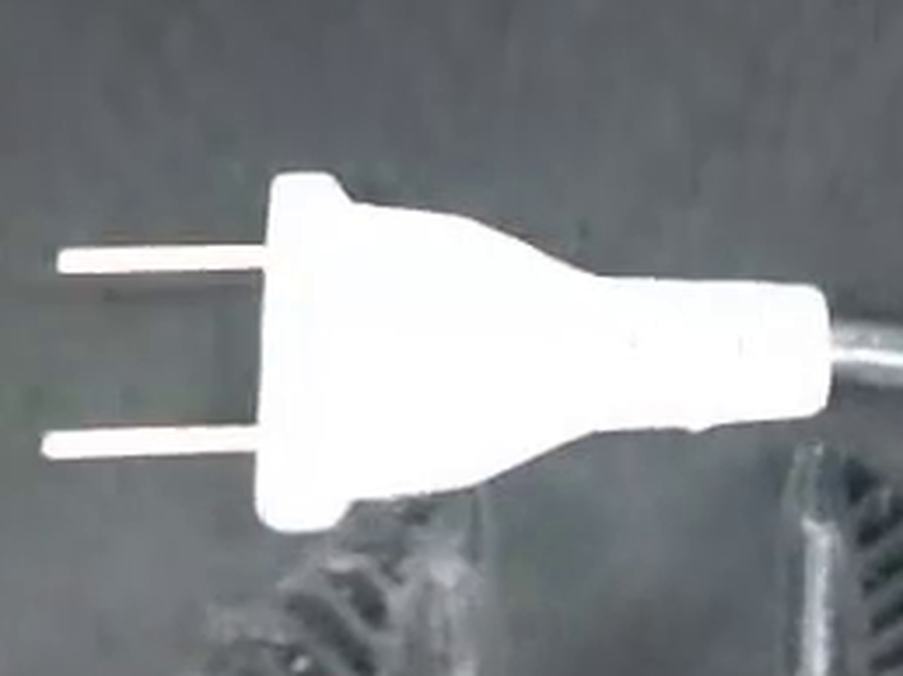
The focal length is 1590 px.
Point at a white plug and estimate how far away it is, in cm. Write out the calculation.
Pixel: (432, 355)
Edge pixels: (404, 494), (468, 217)
Apparent size = √((468 - 404)² + (494 - 217)²) = 284 px
Actual size ≈ 2.3 cm
Distance from the camera = focal length · actual size / apparent size = 1590 · 2.3 / 284 = 12.9 cm
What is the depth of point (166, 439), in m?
0.12
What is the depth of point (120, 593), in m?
0.13
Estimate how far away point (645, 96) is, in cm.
11.6
